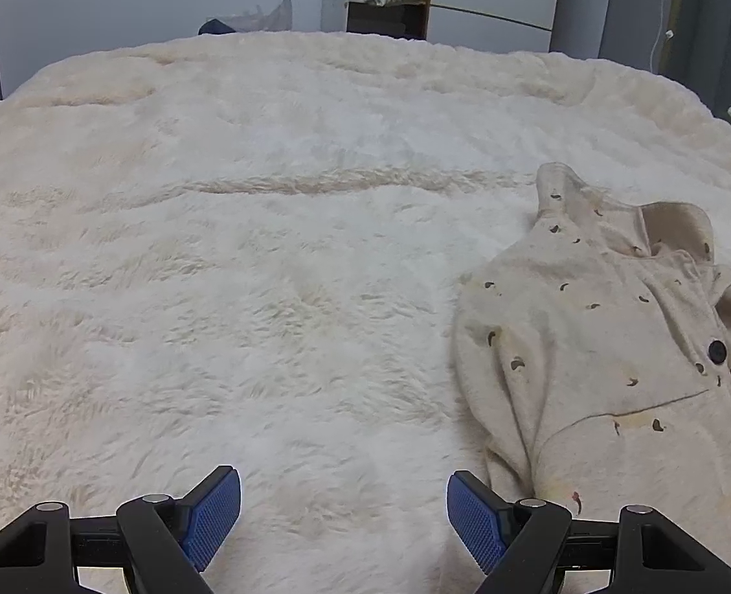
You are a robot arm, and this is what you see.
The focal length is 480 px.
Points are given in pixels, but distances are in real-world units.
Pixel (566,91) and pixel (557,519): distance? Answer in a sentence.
distance from pixel (566,91) to pixel (557,519) is roughly 1247 mm
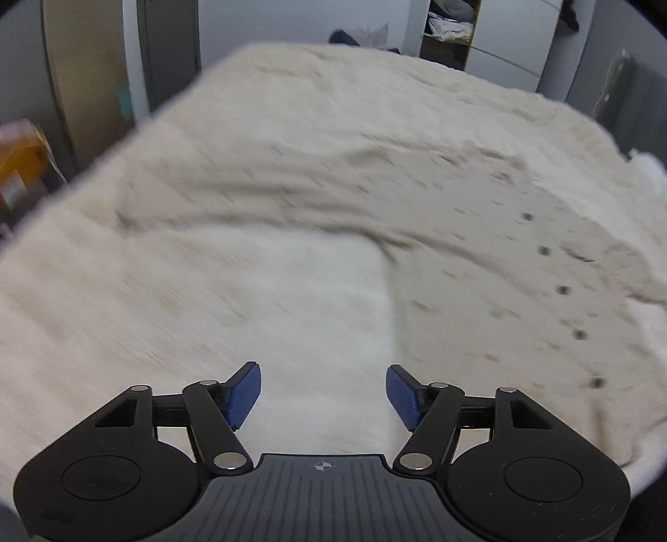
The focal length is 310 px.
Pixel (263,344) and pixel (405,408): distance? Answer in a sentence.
distance from pixel (263,344) to pixel (405,408) is roughly 196 mm
